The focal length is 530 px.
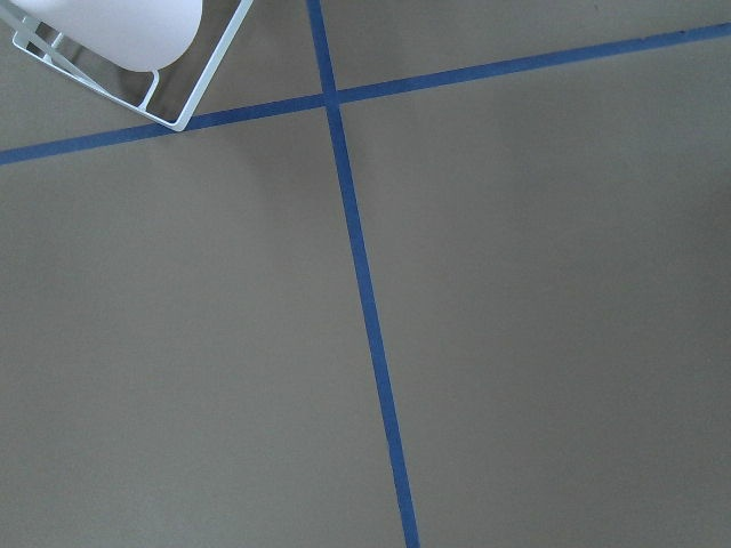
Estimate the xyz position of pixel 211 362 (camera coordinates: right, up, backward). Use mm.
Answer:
(-111, -61, -382)

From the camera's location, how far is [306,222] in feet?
1.264

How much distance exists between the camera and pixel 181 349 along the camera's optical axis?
38.2cm

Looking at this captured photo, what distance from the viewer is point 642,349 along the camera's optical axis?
386mm

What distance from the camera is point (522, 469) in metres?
0.383

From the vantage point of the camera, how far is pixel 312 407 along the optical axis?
38.2 cm

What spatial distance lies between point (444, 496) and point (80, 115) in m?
0.381

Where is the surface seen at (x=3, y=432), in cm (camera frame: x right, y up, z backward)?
(-25.9, -11.1, -37.8)

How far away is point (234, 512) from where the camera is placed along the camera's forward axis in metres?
0.379

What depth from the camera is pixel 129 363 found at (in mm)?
381

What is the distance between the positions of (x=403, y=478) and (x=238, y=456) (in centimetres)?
12.0

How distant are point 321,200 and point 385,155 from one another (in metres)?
0.057

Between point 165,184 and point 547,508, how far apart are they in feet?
1.188

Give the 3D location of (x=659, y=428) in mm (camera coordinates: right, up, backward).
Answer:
(213, -110, -384)

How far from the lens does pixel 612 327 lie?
38.6 centimetres

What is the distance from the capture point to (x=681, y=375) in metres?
0.386

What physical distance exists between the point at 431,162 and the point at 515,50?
4.09 inches

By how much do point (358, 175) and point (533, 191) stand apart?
12.9cm
